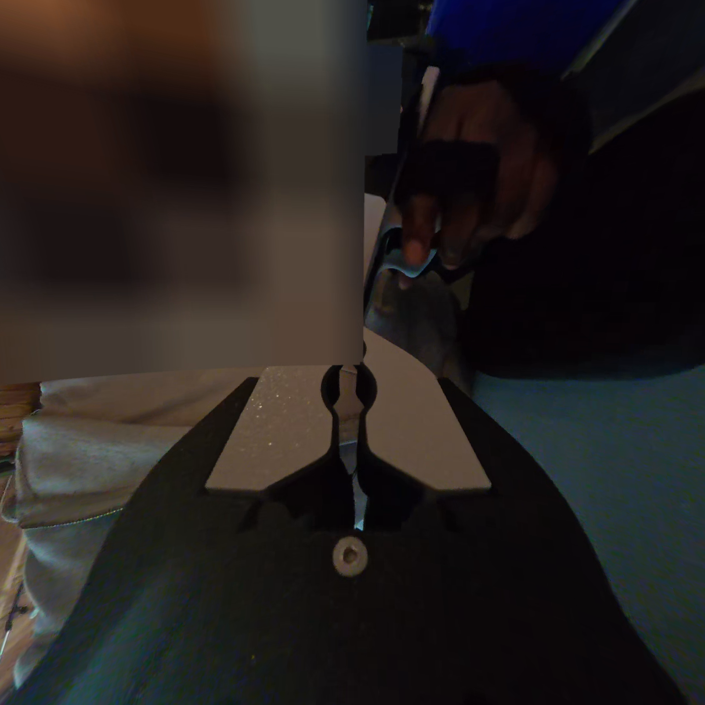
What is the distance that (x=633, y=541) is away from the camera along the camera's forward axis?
120 millimetres

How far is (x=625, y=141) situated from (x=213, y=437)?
0.754 ft

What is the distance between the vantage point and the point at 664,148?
0.430 ft

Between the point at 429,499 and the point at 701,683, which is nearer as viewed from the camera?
the point at 429,499

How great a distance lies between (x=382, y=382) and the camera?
9.3 centimetres

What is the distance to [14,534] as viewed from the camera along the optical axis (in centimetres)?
297.4

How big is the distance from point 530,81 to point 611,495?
0.190 meters

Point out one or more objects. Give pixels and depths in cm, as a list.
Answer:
- handle [477, 172]: 12.7 cm

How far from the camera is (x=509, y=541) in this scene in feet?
0.180

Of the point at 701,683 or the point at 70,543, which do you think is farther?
the point at 70,543

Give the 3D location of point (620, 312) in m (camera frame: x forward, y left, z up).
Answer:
(0.133, -0.121, 0.018)

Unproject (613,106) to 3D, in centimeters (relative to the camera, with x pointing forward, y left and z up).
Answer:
(17.6, -15.6, 14.7)

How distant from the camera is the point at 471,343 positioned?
254 millimetres

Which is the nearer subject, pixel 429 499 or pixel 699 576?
pixel 429 499

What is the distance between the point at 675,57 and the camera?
146mm

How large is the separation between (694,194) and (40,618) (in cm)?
49.5

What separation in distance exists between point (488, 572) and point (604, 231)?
0.580 ft

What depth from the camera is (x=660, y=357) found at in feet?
0.383
